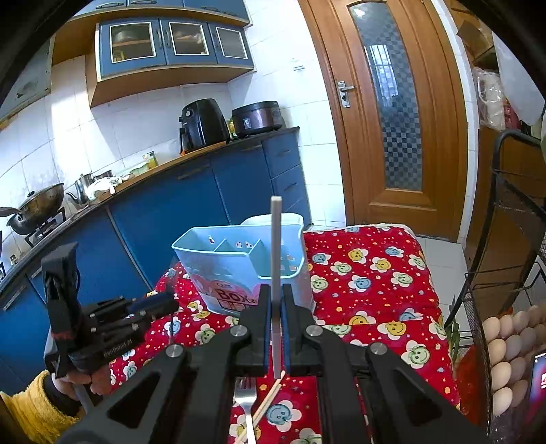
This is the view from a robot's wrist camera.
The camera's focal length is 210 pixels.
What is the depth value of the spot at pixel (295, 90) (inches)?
That's 45.7in.
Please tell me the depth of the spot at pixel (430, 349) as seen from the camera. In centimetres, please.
The spot at pixel (430, 349) sits about 17.8cm away.
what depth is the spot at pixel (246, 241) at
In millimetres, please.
Around 306mm.
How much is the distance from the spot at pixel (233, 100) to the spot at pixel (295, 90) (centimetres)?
Close to 55.9cm.
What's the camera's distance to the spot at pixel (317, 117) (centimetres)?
Estimated at 120.6cm.
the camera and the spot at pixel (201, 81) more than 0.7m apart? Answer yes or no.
yes
